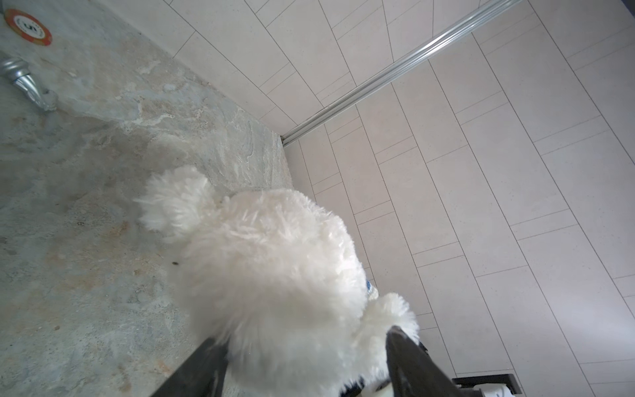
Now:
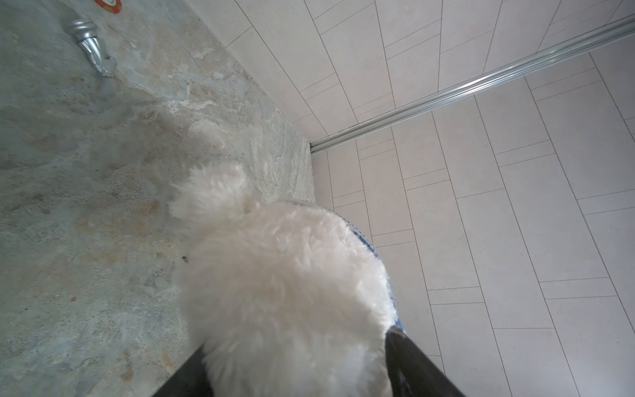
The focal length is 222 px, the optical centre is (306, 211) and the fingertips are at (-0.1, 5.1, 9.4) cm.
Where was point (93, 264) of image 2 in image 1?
[70, 293]
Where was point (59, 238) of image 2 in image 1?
[31, 275]
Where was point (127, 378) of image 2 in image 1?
[126, 389]
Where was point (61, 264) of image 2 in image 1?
[38, 298]
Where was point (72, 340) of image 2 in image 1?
[63, 365]
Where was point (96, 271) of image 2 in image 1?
[75, 298]
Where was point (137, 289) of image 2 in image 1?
[120, 308]
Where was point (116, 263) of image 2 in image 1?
[94, 288]
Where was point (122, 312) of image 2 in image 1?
[110, 331]
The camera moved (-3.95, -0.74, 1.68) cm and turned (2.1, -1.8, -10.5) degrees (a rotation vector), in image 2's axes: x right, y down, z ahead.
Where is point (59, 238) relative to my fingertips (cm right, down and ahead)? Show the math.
Match in image 1: (31, 275)
Lens distortion: small
Corrected for the turn = (31, 275) rotated by (-2.1, 1.8, 10.5) degrees = (39, 232)
Shift in x = 39 - 59 = -20 px
Pixels from centre = 39 - 306 = -267 px
Depth = (focal length · move right - pixels from centre · move ahead) / shift = (222 · (-3.95) - (-267) · 1.68) / (-20) = (-876.9 - (-448.56)) / (-20) = -428.34 / (-20) = 21.4 cm
Right of the camera ≈ -23.9 cm
Down from the camera ≈ 2.4 cm
Offset = (right, down, depth) - fingertips = (-23.9, 2.4, 21.4) - (-0.1, 5.1, 9.4) = (-23.8, -2.7, 12.0) cm
Between the fingers? no
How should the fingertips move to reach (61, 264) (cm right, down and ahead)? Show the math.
Match in image 1: (38, 298)
Lens distortion: small
Corrected for the turn = (38, 298) rotated by (-2.1, 1.8, 10.5) degrees = (40, 255)
Shift in x = 40 - 61 = -21 px
Pixels from centre = 40 - 306 = -266 px
Depth = (focal length · move right - pixels from centre · move ahead) / shift = (222 · (-3.95) - (-266) · 1.68) / (-21) = (-876.9 - (-446.88)) / (-21) = -430.02 / (-21) = 20.5 cm
Right of the camera ≈ -22.8 cm
Down from the camera ≈ 4.5 cm
Offset = (right, down, depth) - fingertips = (-22.8, 4.5, 20.5) - (-0.1, 5.1, 9.4) = (-22.7, -0.6, 11.1) cm
Between the fingers? no
